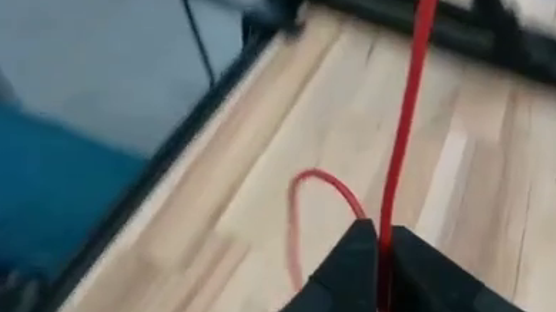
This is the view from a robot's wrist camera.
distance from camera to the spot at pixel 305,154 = 36.6 centimeters
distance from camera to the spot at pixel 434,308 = 6.4 centimeters
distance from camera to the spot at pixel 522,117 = 39.8 centimeters
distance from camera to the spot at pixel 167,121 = 136.4 centimeters
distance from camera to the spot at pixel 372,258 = 8.1 centimeters
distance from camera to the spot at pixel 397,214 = 33.4 centimeters
